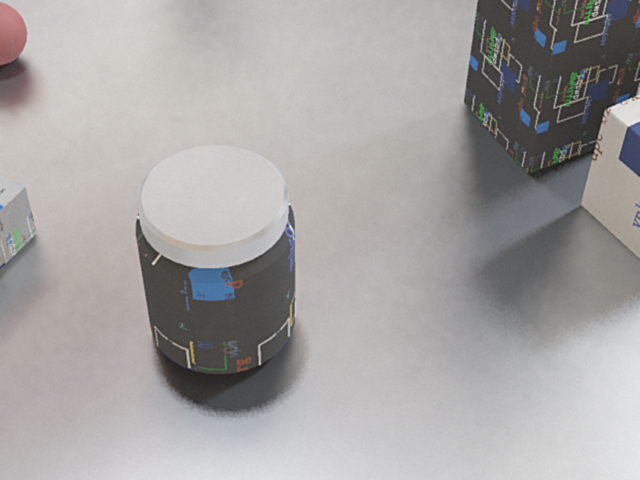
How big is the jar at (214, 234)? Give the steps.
Actual size ≈ 11.2 cm
Opposite edges: (213, 145), (216, 373)
Size in the image = √((216 − 213)² + (373 − 145)²) = 228 px
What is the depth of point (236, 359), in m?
0.545
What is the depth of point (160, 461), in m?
0.525
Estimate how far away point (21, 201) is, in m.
0.599
